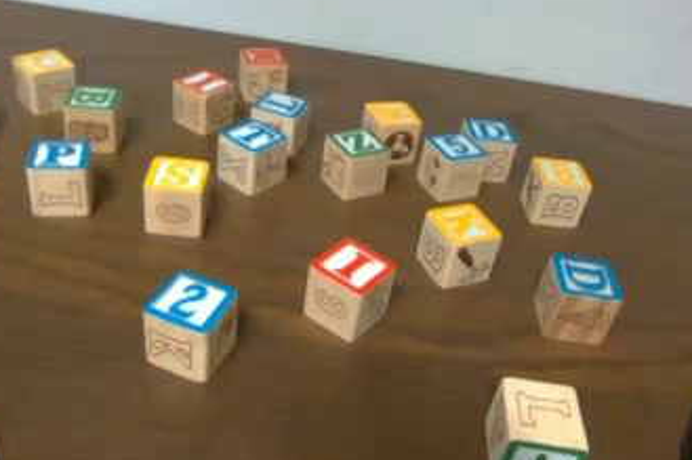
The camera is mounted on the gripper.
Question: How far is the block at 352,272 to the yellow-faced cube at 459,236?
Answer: About 2.6 in

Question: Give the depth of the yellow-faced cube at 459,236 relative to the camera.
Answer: About 13.6 in

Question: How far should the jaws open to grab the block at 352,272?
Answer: About 1.7 in

